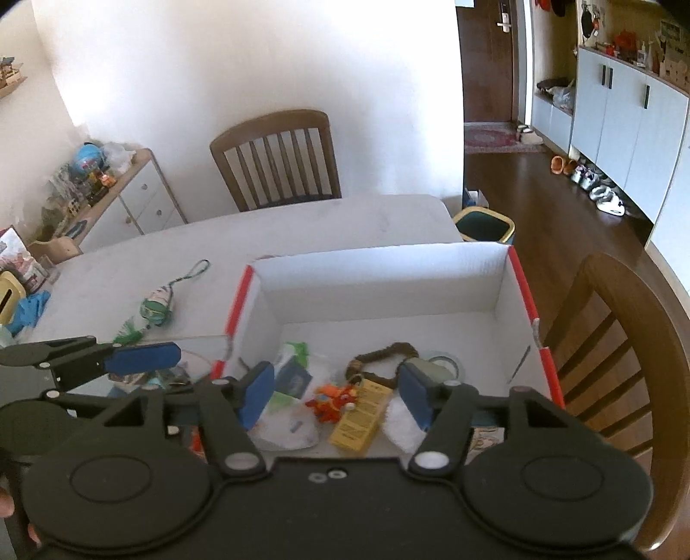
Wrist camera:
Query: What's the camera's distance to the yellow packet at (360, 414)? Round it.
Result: 29 centimeters
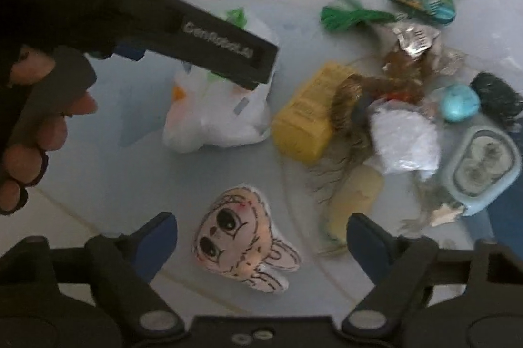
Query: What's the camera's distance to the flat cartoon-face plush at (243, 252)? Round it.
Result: 17 centimeters
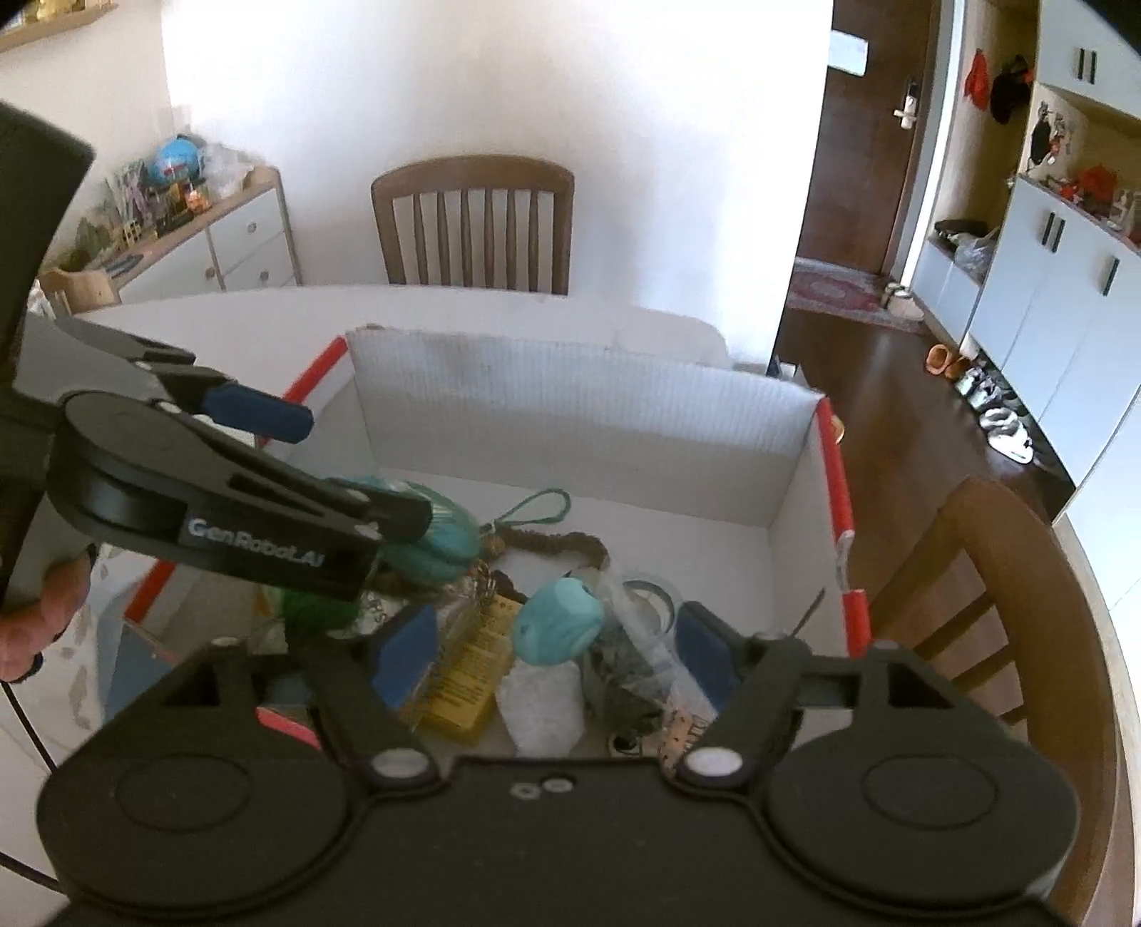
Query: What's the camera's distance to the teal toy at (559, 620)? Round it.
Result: 20 centimeters
